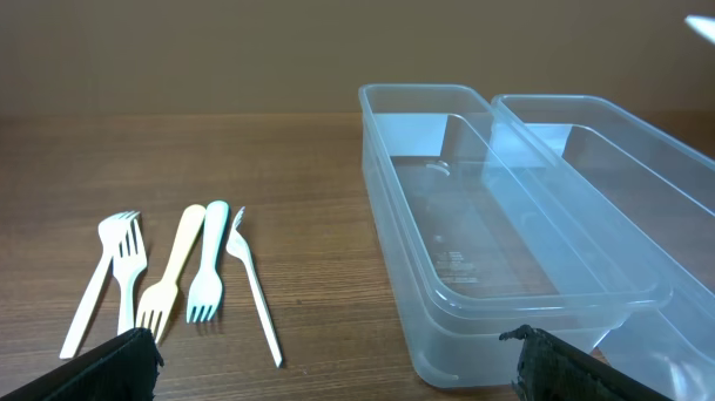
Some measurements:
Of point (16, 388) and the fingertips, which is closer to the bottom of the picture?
Point (16, 388)
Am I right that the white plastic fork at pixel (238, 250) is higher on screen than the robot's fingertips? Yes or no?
Yes
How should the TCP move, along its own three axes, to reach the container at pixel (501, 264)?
Right by 5.8 inches / down by 4.8 inches / forward by 8.6 inches
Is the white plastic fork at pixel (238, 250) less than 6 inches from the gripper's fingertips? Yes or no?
No
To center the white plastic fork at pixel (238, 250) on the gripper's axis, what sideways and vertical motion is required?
Left by 3.5 inches / down by 4.3 inches
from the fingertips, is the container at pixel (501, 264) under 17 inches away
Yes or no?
Yes
